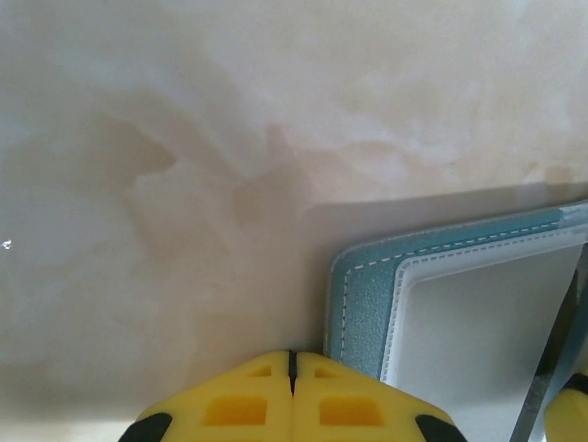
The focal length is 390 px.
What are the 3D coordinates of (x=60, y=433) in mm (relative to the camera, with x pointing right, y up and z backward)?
(-49, -44, -80)

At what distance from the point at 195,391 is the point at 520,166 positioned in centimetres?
8.4

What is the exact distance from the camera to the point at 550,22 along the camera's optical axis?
7.7cm

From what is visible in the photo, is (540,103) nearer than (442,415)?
No

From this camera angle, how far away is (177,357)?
0.267ft

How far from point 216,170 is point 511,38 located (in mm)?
62

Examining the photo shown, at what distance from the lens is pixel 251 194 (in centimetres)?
7.2

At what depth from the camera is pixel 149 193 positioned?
66 mm

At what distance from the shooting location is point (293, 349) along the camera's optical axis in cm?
9.1

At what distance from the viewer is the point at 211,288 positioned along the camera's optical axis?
77 mm

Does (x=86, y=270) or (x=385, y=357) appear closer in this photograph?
(x=86, y=270)

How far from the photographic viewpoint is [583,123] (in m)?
0.091

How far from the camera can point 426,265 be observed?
8.5 centimetres

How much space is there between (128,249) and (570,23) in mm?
96

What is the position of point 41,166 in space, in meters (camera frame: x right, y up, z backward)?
(-0.039, 0.008, -0.059)

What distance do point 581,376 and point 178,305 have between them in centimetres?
10.9

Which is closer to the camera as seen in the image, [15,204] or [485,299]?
[15,204]

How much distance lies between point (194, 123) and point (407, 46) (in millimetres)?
40

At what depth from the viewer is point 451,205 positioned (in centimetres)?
8.8

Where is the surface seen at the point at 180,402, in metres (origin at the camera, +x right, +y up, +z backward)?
(-0.019, -0.031, -0.066)

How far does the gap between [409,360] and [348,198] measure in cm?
4.6
